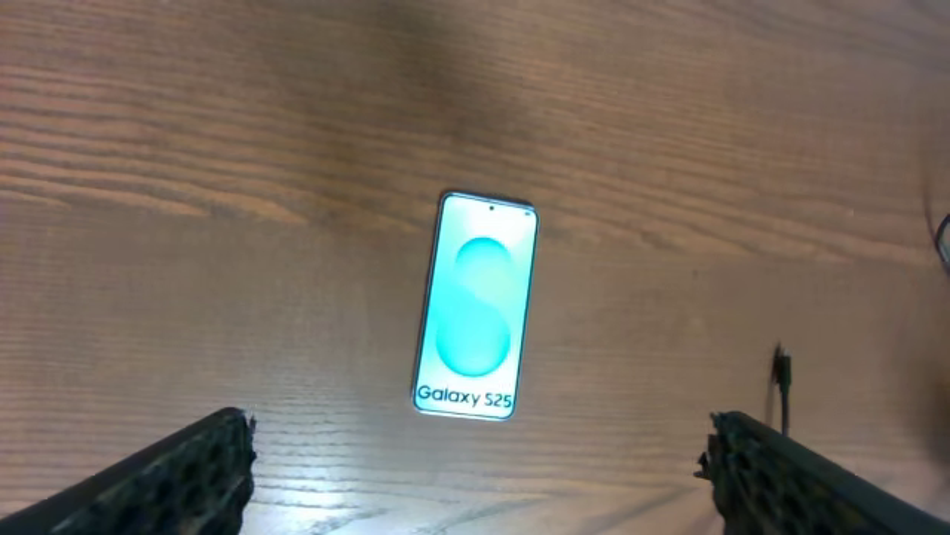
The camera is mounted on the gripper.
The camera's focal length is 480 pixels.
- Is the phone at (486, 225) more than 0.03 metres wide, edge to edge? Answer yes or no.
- Yes
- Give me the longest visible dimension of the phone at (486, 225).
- 0.147 metres
